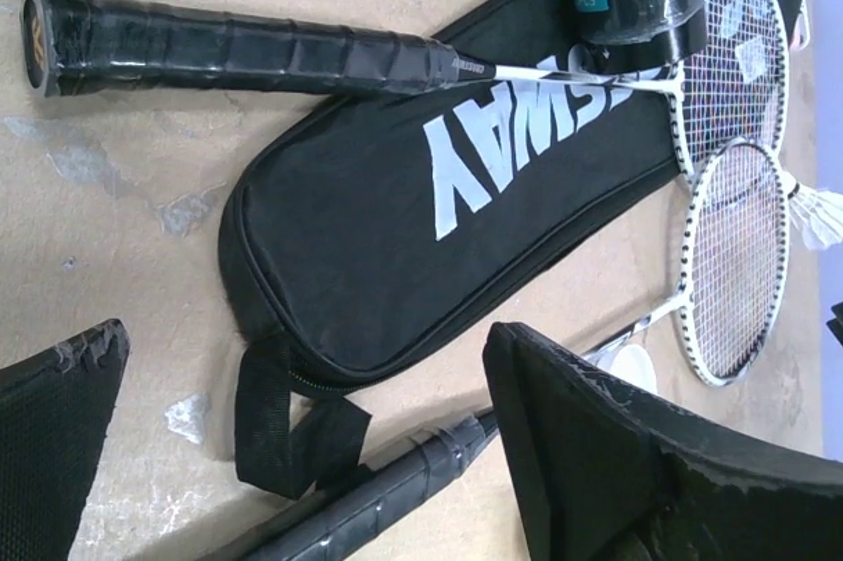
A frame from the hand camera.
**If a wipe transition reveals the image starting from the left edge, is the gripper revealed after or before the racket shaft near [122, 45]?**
after

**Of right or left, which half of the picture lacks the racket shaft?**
right

